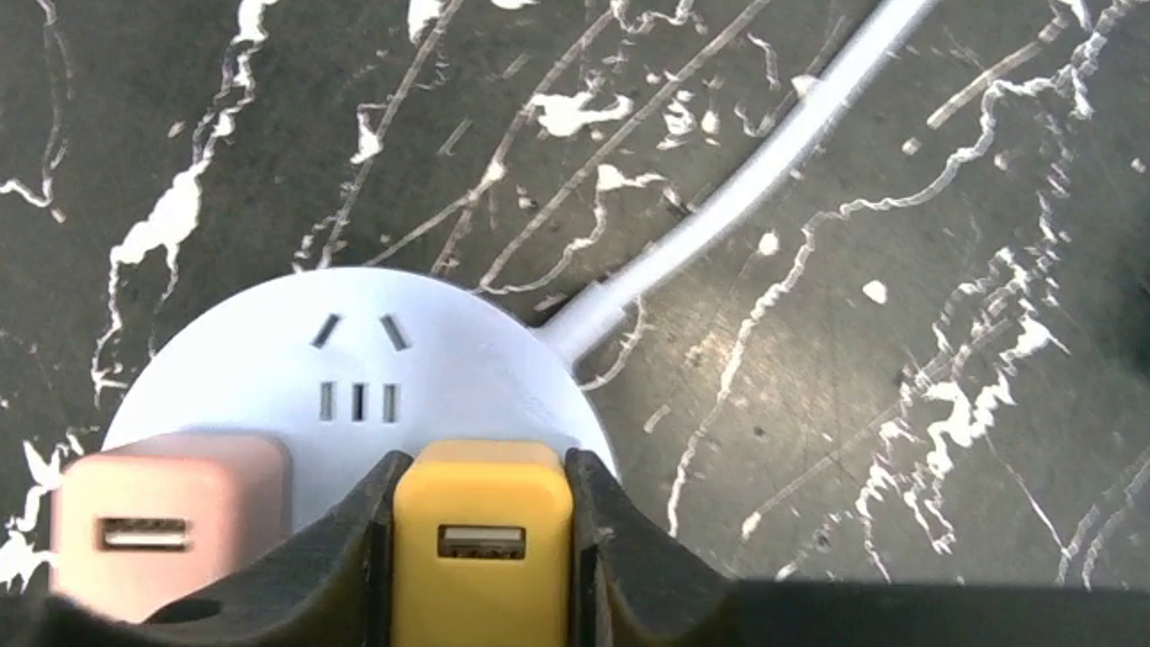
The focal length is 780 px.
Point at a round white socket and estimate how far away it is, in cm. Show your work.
Position in the image: (362, 343)
Opposite edges: (106, 439), (552, 350)
Size in the image = sqrt((552 - 106)^2 + (439 - 350)^2) = 455 px
True size: about 9.3 cm
Depth = focal length * true size / size in the image = 780 * 9.3 / 455 = 15.9 cm
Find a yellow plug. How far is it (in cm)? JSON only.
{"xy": [482, 587], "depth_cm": 10.4}
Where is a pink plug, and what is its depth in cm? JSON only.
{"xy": [166, 521], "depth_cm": 11.0}
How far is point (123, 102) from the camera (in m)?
0.186
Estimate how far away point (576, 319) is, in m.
0.181
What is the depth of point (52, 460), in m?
0.193
